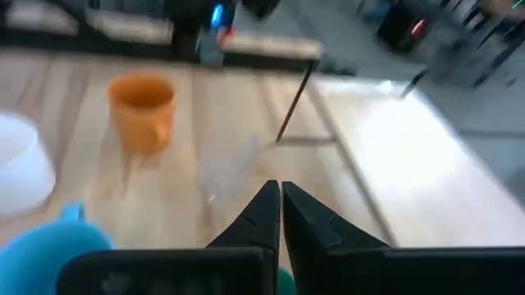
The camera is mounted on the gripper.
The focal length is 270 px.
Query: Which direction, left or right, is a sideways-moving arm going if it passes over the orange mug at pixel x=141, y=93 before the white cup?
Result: Left
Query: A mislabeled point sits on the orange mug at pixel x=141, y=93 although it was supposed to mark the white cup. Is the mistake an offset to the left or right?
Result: Right
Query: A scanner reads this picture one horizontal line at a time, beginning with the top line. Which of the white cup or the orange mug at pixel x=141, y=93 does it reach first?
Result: The orange mug
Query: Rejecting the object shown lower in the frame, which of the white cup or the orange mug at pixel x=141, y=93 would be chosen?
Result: The orange mug
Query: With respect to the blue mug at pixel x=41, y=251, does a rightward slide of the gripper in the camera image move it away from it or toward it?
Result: Away from it
